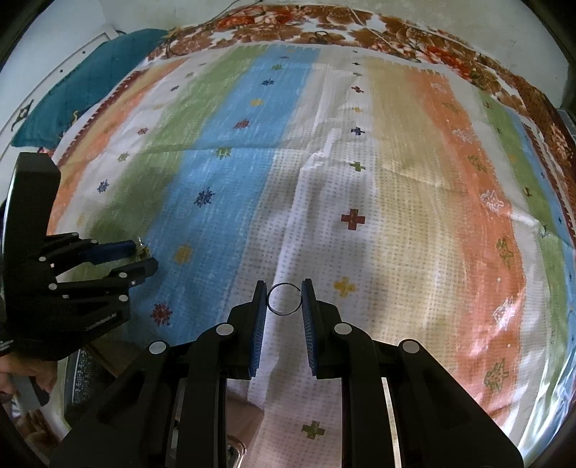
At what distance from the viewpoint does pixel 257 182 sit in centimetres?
20.5

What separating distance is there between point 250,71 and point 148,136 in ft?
0.697

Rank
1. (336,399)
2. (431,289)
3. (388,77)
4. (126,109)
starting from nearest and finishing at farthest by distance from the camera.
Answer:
1. (336,399)
2. (431,289)
3. (388,77)
4. (126,109)

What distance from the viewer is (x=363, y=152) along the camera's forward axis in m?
0.211

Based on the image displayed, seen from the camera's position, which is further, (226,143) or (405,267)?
(226,143)

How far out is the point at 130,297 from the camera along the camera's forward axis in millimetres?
165

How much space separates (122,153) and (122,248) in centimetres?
19.0

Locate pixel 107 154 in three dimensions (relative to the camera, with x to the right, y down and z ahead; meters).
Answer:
(-0.303, -0.136, 0.260)

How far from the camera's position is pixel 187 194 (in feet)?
0.687

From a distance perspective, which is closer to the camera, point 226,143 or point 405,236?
point 405,236

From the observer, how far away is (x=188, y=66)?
373 millimetres

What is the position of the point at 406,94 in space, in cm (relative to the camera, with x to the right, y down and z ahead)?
(19.9, -23.5, 27.4)

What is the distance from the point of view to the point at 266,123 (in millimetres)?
244

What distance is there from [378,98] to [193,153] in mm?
268

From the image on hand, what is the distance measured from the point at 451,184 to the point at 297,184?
6.79 inches

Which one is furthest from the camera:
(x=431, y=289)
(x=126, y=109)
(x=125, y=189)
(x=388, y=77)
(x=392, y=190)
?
(x=126, y=109)

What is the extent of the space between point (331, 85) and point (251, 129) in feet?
0.506

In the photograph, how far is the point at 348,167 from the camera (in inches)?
7.96

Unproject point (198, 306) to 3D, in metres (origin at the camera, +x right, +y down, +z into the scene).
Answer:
(-0.071, 0.057, 0.161)

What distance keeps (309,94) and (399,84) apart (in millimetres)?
182

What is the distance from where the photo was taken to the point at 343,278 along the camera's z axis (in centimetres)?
16.1

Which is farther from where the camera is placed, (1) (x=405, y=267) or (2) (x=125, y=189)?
(2) (x=125, y=189)

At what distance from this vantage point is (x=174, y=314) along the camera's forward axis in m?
0.158
